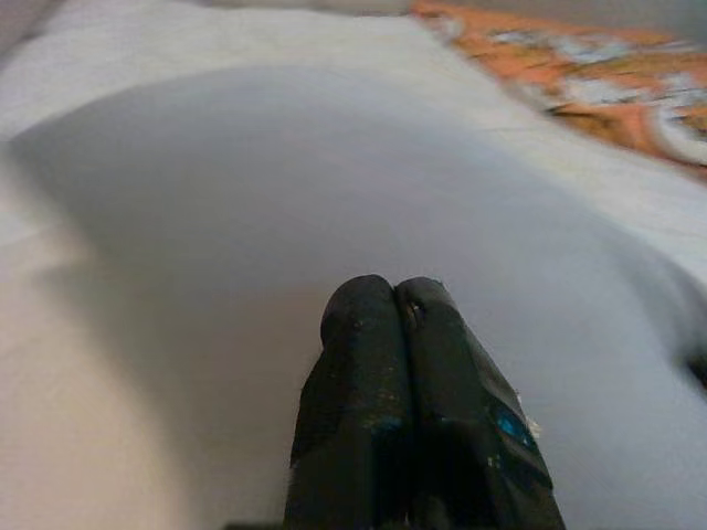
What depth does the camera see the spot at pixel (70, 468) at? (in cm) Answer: 22.1
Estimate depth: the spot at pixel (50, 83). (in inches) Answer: 20.1
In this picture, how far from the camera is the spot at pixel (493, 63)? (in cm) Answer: 80.8
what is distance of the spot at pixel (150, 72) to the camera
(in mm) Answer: 565
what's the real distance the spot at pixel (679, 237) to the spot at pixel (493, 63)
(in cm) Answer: 48.5
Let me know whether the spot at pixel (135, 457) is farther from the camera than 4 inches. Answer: yep
